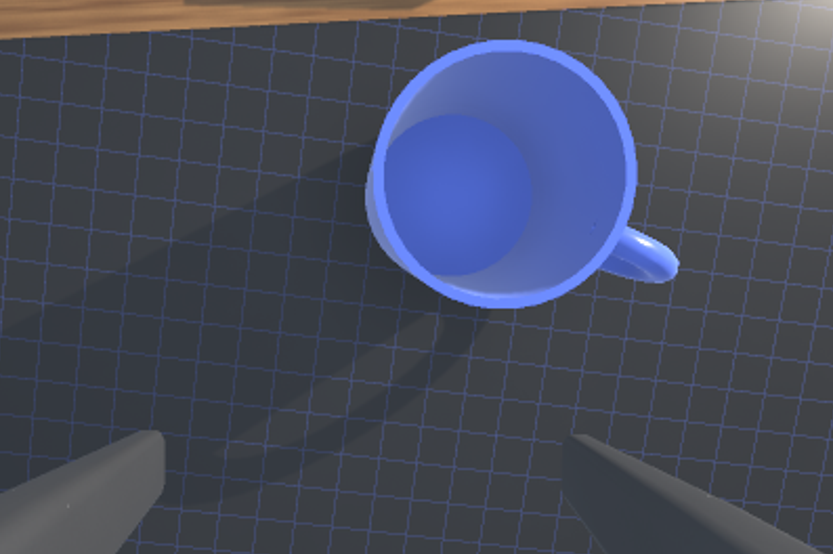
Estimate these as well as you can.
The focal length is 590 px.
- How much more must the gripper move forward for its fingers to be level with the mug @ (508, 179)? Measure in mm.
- about 100 millimeters
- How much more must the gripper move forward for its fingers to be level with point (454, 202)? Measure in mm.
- about 100 millimeters
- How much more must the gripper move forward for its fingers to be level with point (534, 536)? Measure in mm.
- about 109 millimeters
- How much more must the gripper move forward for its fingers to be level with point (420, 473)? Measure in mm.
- about 107 millimeters
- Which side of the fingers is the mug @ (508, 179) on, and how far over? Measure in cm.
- right 6.2 centimeters
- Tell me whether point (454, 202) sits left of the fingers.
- no
